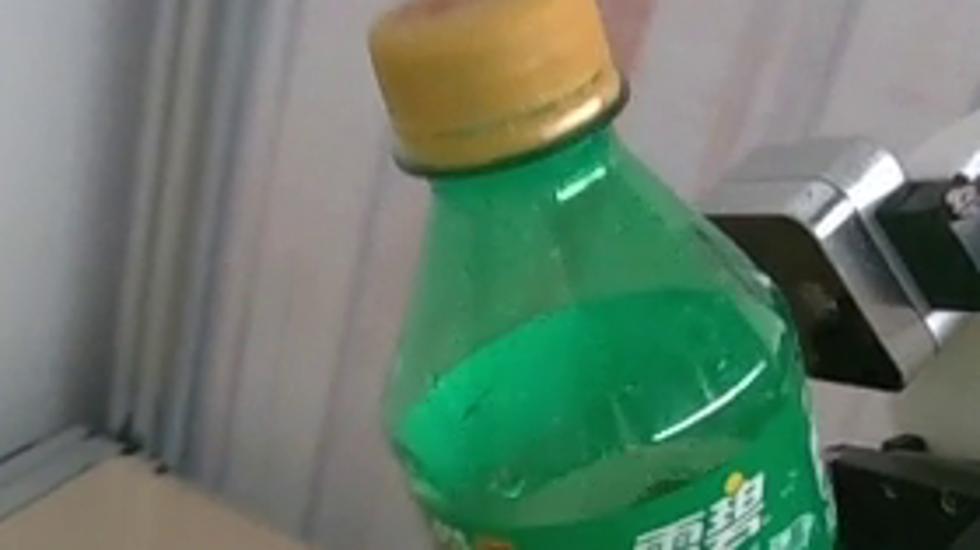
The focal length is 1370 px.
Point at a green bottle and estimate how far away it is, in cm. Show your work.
Pixel: (603, 429)
Edges: (426, 514), (801, 367)
Apparent span = √((801 − 426)² + (514 − 367)²) = 403 px
True span ≈ 5.6 cm
Distance = focal length × true span / apparent span = 1370 × 5.6 / 403 = 19.0 cm
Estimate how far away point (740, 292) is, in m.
0.190
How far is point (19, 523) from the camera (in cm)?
80.6
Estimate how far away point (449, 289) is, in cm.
18.6
